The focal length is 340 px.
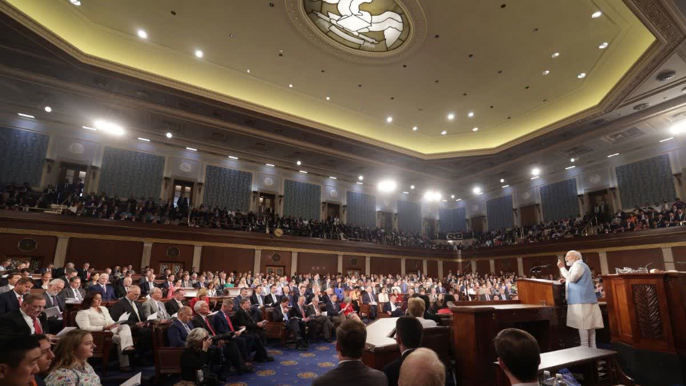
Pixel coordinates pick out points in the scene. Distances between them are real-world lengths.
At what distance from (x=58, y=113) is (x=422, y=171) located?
51.3 feet

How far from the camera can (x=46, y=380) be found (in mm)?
2229

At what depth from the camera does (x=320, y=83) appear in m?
12.2

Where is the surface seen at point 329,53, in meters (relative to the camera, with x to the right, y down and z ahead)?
(-0.43, -4.42, 10.69)

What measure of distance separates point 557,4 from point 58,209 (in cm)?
1539

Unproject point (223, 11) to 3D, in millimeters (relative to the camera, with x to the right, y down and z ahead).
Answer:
(-3214, -4863, 9047)

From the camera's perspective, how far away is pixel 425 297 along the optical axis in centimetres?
631

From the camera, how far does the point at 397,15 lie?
9266 millimetres

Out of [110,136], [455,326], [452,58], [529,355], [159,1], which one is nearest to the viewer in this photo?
[529,355]

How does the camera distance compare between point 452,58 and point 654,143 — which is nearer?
point 452,58

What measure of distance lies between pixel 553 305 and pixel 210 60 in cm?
1124

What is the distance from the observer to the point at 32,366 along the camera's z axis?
5.44 ft

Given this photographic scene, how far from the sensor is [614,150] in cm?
1461

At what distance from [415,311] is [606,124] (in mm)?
13255

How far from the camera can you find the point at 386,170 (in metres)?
17.4

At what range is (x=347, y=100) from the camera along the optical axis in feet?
43.4

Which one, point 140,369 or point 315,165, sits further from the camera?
point 315,165

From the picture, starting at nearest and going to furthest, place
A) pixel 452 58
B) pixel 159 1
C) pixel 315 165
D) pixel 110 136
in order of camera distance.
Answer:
pixel 159 1
pixel 452 58
pixel 110 136
pixel 315 165

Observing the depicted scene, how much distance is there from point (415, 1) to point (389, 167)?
912 centimetres

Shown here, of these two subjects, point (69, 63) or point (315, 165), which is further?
point (315, 165)

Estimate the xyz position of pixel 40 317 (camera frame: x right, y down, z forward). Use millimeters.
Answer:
(-3651, 1503, 4066)

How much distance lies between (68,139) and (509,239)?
19922 mm

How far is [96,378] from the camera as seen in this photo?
247cm
